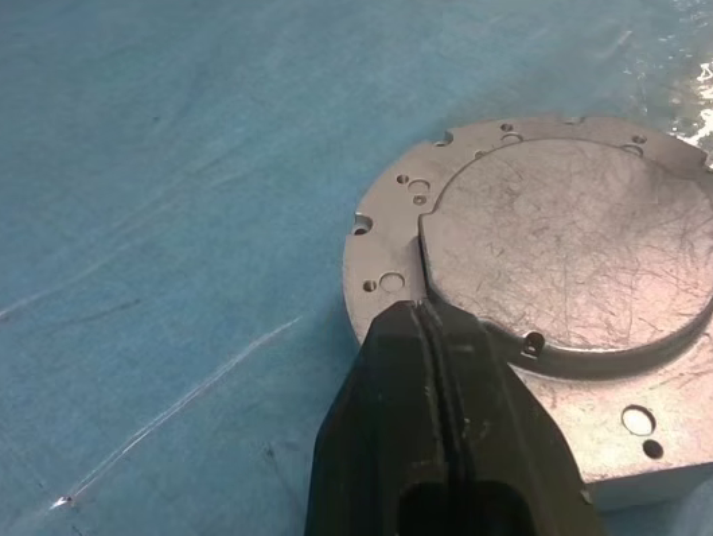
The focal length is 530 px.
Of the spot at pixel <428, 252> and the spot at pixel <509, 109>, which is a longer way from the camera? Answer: spot at pixel <509, 109>
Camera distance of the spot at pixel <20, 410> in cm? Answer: 15.0
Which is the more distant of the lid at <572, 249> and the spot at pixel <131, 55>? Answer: spot at pixel <131, 55>
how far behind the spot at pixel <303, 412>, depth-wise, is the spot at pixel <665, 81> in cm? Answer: 9.5
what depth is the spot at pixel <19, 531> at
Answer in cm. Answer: 12.8
